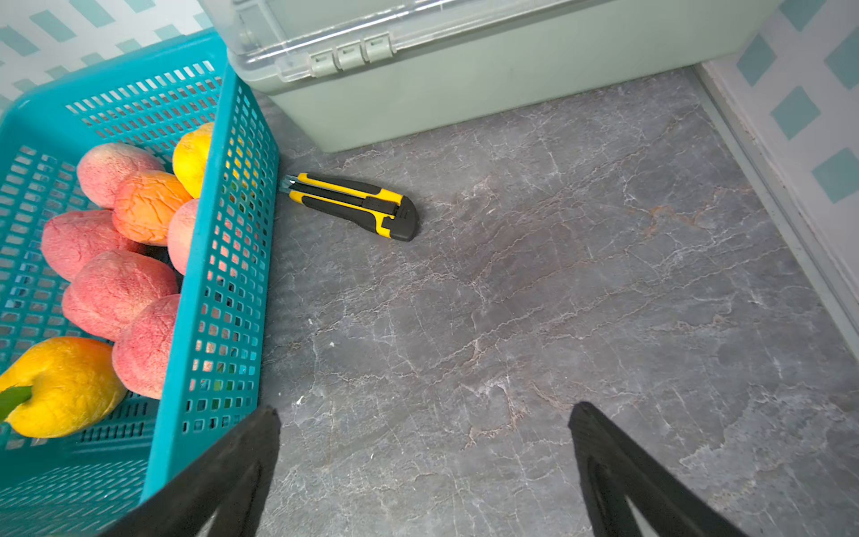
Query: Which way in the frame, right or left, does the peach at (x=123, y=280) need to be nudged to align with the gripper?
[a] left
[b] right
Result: [b] right
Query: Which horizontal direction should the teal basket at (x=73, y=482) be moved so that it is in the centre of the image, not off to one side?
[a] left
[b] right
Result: [b] right
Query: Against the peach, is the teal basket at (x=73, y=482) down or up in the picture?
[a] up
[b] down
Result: [b] down
